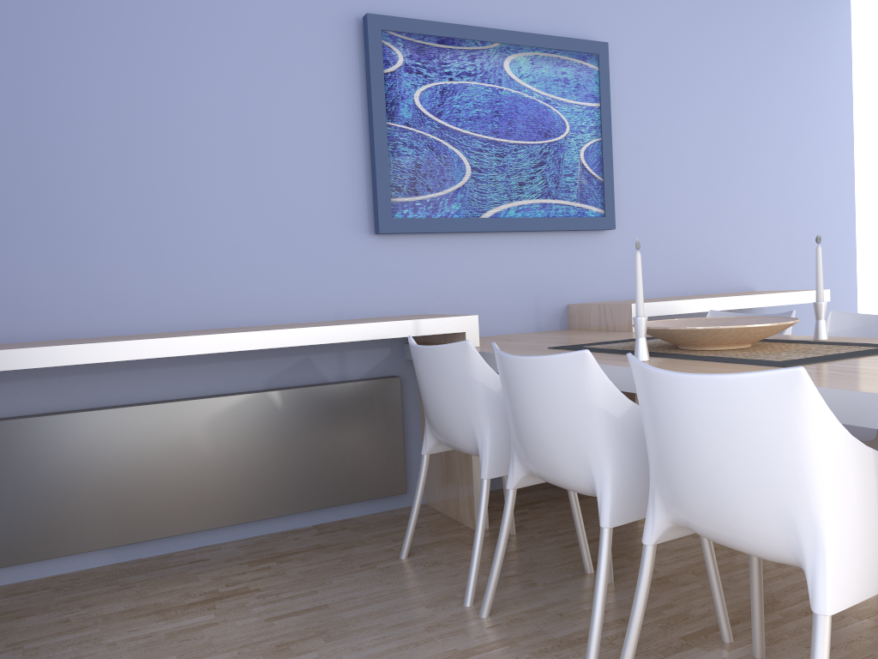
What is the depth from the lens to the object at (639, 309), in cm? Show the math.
Opposite edges: (636, 238), (643, 361)
True size across the line of sight ~ 34.7 cm
Size in pixels = sqrt((643 - 636)**2 + (361 - 238)**2) = 123 px
Focal length ~ 760 px
Depth = focal length * true size / size in pixels = 760 * 34.7 / 123 = 214.4 cm
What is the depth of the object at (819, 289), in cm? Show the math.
Opposite edges: (821, 237), (820, 340)
True size across the line of sight ~ 33.7 cm
Size in pixels = sqrt((821 - 820)**2 + (340 - 237)**2) = 103 px
Depth = focal length * true size / size in pixels = 760 * 33.7 / 103 = 248.7 cm
